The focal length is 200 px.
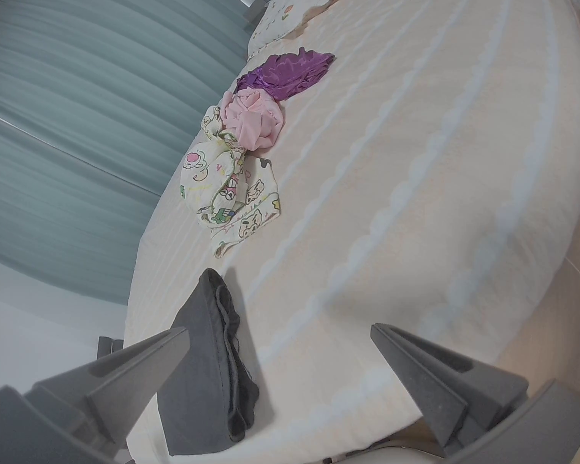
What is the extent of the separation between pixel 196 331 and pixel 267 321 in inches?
4.21

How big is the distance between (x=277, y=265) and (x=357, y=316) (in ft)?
0.34

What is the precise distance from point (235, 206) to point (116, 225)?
6.215 feet

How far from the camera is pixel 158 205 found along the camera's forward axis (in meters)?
1.12

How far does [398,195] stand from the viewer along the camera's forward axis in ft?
0.49

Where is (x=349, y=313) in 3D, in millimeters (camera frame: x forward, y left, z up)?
(144, -47, -62)

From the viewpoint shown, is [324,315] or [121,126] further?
[121,126]

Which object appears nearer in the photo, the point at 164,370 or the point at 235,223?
the point at 164,370

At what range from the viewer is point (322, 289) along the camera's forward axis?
168 millimetres

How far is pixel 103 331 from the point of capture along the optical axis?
58.51 inches

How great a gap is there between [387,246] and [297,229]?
0.10m

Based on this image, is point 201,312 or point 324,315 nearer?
point 324,315

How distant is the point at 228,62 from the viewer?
1.17m

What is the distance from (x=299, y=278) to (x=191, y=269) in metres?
0.29

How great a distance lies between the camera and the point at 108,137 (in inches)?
40.79

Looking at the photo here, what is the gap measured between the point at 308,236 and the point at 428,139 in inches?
5.70

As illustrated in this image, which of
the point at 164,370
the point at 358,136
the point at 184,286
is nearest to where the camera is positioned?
the point at 164,370

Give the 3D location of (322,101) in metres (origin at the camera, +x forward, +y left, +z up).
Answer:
(0.272, -0.054, 0.202)

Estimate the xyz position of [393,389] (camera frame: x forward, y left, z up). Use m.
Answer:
(0.105, -0.073, -0.107)

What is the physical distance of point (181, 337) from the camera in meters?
0.08

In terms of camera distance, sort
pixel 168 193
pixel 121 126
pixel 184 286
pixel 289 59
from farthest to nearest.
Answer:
pixel 121 126 > pixel 168 193 > pixel 184 286 > pixel 289 59

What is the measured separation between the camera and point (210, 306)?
215mm

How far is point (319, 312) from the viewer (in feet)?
0.53
